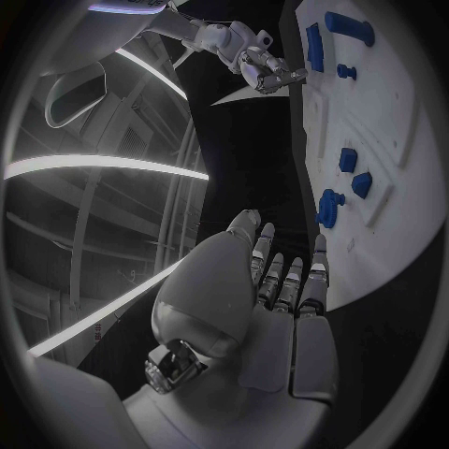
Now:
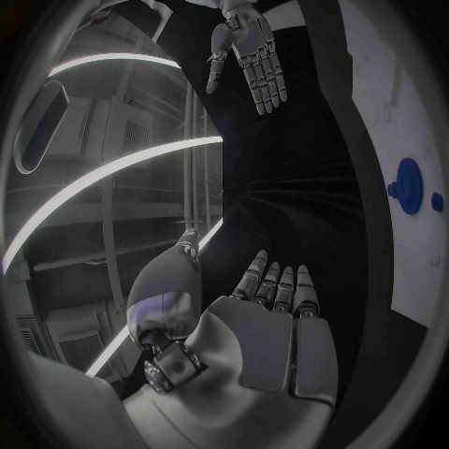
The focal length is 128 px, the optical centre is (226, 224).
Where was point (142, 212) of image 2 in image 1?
[119, 218]
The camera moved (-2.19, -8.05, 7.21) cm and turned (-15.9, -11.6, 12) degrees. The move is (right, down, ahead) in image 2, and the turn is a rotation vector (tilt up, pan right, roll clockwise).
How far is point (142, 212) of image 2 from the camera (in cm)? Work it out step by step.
Match in image 1: (119, 218)
Lens distortion: too large to triangulate
Depth by eye ≈ 172.1 cm
